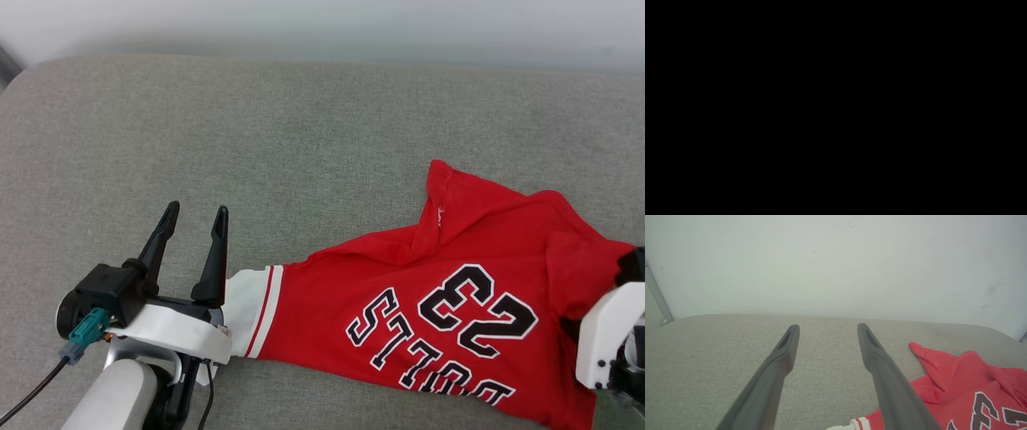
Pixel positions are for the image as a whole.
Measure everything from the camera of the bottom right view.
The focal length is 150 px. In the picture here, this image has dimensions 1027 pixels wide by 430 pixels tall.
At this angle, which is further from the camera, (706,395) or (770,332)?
(770,332)

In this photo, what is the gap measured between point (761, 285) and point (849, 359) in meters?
0.423

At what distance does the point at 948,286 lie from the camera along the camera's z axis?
24.05 inches

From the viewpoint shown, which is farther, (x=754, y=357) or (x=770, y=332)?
(x=770, y=332)

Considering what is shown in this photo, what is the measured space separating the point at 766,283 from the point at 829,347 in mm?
364

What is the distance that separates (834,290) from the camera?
55.8 cm

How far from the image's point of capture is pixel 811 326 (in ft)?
1.243

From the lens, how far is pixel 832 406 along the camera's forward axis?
0.203 meters

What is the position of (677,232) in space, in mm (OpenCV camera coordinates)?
(-477, -260, 409)

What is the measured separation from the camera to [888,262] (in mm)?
529

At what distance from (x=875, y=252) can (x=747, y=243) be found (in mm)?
420

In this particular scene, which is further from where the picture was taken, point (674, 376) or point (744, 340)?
point (744, 340)

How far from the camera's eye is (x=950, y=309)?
2.207 feet

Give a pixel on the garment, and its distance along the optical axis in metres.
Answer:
(967,391), 0.232 metres

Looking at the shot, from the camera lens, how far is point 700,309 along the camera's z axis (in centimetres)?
53.8

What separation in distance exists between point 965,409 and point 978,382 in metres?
0.108

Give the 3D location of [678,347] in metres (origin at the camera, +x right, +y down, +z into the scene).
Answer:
(-0.303, 0.057, 0.268)

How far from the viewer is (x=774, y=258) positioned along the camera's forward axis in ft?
1.581
